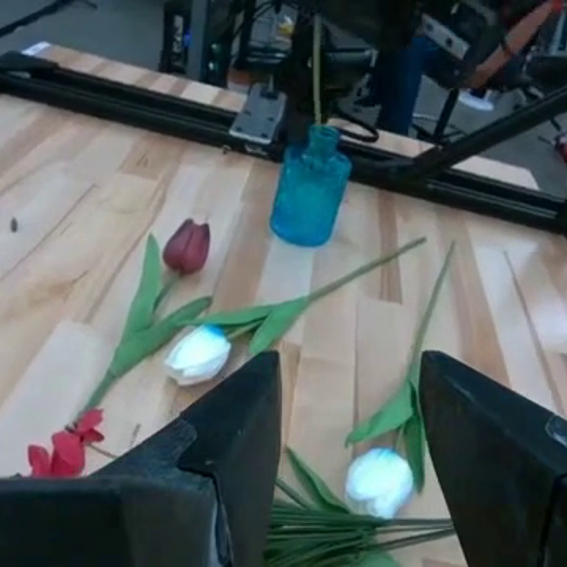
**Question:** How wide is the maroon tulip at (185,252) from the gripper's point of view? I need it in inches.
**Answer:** 1.2 inches

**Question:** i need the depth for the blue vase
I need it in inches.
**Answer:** 18.3 inches

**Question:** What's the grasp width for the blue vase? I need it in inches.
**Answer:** 2.4 inches

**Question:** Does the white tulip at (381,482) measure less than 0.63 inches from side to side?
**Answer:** no

